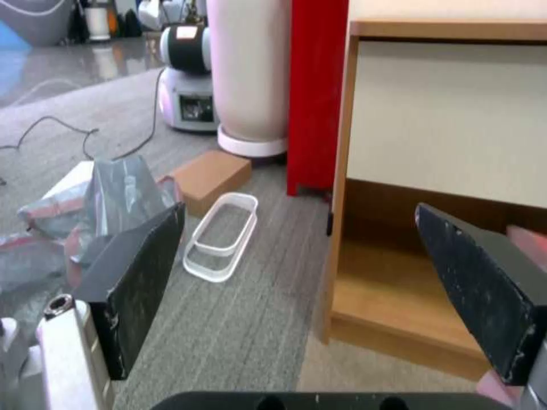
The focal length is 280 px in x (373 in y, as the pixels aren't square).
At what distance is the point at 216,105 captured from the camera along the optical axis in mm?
1091

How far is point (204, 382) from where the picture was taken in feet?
1.621

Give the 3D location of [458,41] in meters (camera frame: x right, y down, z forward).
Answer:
(0.213, -0.141, 0.319)

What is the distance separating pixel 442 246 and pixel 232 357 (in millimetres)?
495

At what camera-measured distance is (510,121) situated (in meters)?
0.334

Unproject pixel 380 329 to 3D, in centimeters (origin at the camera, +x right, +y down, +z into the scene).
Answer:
(19.1, 16.9, 50.0)

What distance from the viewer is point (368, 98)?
37.3 centimetres

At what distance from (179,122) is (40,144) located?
653 mm

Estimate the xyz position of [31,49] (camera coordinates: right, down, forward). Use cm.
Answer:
(-319.6, -152.4, 361.4)

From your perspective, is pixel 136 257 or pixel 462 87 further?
pixel 462 87

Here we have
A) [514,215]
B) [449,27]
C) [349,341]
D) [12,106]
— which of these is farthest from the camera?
[12,106]

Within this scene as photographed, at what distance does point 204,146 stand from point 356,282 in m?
0.940

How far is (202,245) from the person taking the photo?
2.536 ft

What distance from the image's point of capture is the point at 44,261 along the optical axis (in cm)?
56.0

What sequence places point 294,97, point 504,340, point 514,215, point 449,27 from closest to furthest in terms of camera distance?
point 504,340 → point 449,27 → point 514,215 → point 294,97

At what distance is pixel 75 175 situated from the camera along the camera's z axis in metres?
1.002

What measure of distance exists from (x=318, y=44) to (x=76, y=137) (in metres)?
1.283

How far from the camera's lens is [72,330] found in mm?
68

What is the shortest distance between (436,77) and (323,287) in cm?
42.0

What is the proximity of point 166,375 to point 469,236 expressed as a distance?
1.764 feet

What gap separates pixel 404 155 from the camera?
0.385 meters

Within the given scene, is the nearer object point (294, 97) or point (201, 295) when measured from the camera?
point (201, 295)

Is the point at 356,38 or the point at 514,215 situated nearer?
the point at 356,38
